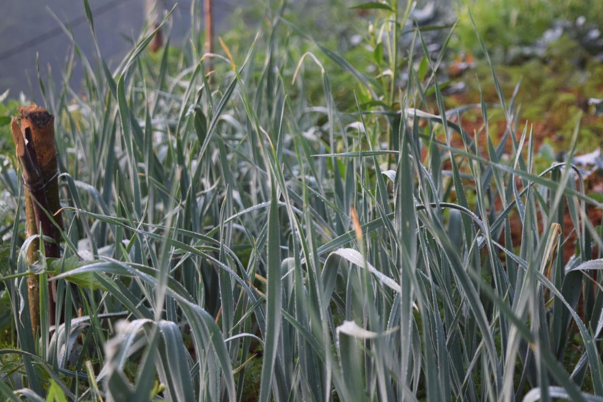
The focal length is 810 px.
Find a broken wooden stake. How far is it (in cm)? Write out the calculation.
Position in the image: (40, 195)
Edge pixels: (34, 104), (34, 334)
Apparent size = 334 − 104 = 230 px
True size ≈ 35.0 cm
Distance from the camera = focal length × true size ÷ apparent size = 810 × 35.0 ÷ 230 = 123.3 cm
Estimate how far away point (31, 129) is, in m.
1.217
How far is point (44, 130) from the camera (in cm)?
122.8
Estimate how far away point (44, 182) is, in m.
1.249
